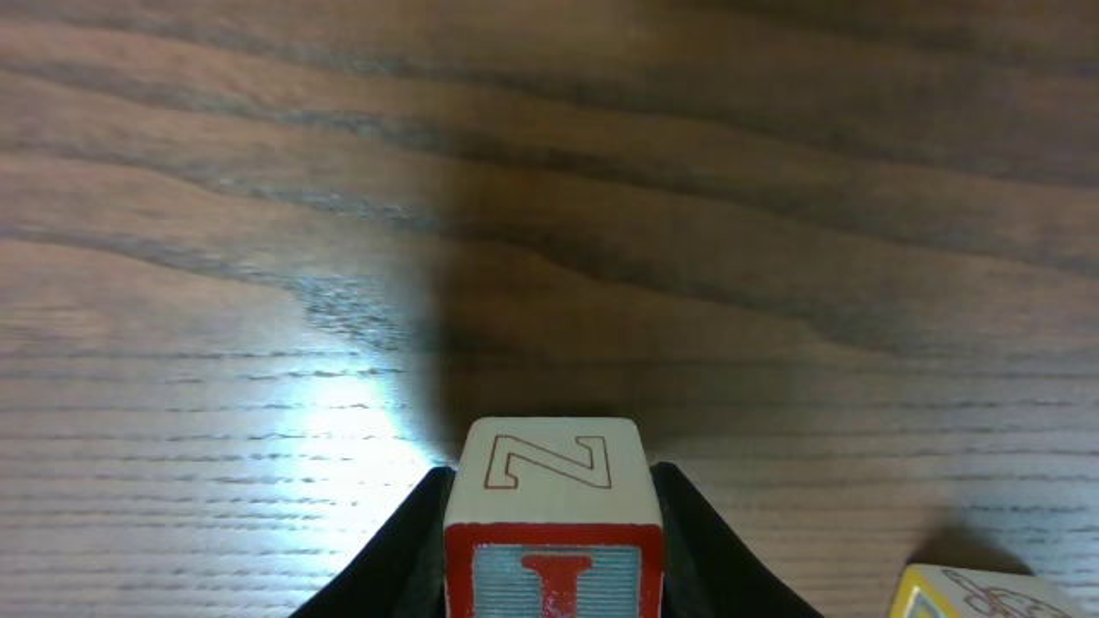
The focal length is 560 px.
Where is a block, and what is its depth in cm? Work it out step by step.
Pixel: (555, 531)
Edge pixels: (445, 517), (660, 517)
Apparent size = 660 − 445 = 215 px
Physical size ≈ 2.9 cm
Distance = focal length × physical size ÷ apparent size = 560 × 2.9 ÷ 215 = 7.6 cm
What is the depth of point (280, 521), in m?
0.11
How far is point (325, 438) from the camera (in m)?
0.10
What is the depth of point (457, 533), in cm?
7.4
